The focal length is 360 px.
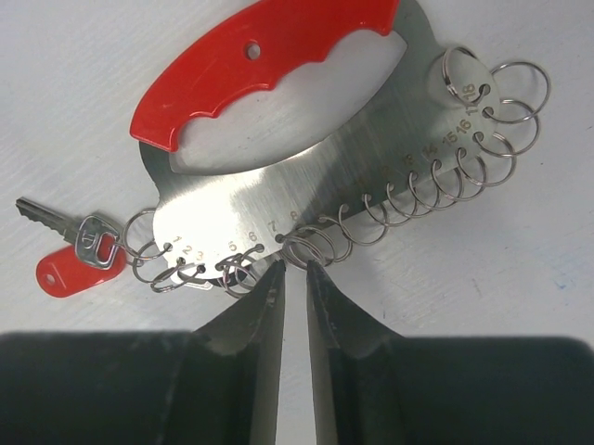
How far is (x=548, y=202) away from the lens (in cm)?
14.9

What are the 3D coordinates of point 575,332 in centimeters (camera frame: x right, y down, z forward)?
(12.9, 4.9, 16.6)

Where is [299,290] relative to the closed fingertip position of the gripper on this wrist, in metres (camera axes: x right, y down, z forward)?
(0.002, 0.012, 0.021)

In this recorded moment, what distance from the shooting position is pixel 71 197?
0.540 ft

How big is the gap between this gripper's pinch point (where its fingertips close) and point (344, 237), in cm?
2.5

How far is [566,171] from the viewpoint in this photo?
145 mm

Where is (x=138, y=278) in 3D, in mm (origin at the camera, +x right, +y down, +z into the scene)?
(-77, 25, 175)

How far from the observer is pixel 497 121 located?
0.462ft

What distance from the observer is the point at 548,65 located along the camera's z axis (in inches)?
5.25

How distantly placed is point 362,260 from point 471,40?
0.315 feet

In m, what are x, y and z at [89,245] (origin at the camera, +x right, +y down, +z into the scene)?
(-0.097, 0.008, 0.168)

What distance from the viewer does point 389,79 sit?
0.138 meters

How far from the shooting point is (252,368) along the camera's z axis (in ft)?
0.175

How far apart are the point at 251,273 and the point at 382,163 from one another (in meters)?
0.074

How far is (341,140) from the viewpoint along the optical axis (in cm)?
14.2

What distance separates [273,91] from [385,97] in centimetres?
4.4

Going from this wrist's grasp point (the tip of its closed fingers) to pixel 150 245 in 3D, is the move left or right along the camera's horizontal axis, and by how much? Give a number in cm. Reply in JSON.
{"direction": "left", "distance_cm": 6.7}

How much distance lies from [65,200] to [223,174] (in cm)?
7.9

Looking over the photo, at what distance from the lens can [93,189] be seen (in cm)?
16.2

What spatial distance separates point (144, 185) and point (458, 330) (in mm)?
159

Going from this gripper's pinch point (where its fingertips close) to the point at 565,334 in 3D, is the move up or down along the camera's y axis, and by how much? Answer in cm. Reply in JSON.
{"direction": "down", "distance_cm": 3.2}

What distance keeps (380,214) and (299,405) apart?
11.4cm
